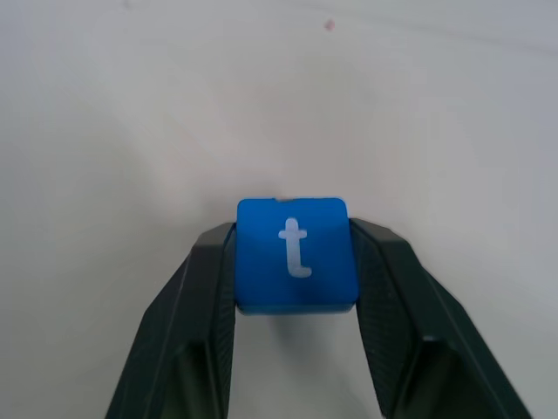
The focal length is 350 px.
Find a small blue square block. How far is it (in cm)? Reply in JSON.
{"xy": [295, 257], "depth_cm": 9.0}
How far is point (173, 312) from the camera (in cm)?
6.3
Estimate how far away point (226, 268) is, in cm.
7.3
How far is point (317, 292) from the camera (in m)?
0.09
